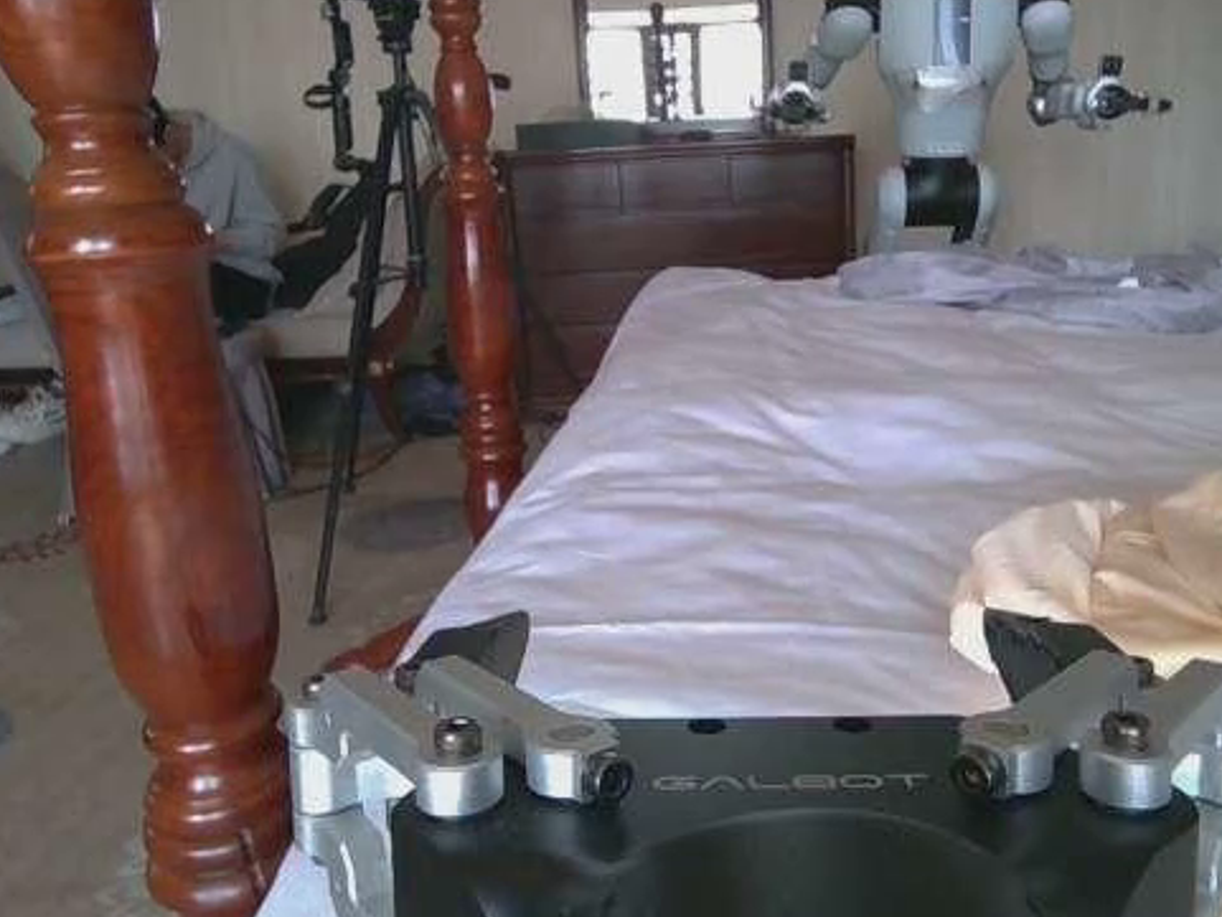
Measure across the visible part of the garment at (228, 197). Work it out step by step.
True size ≈ 53.5 cm
Opposite edges: (192, 114), (264, 279)
Size in the image = √((264 − 192)² + (279 − 114)²) = 180 px
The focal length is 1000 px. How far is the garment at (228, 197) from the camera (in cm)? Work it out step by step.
Depth = focal length × true size / size in the image = 1000 × 53.5 / 180 = 297.2 cm
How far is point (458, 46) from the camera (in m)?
1.362
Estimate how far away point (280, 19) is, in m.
3.605
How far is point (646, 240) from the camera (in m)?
3.302
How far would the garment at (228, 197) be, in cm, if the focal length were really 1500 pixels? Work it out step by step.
Depth = focal length × true size / size in the image = 1500 × 53.5 / 180 = 445.8 cm
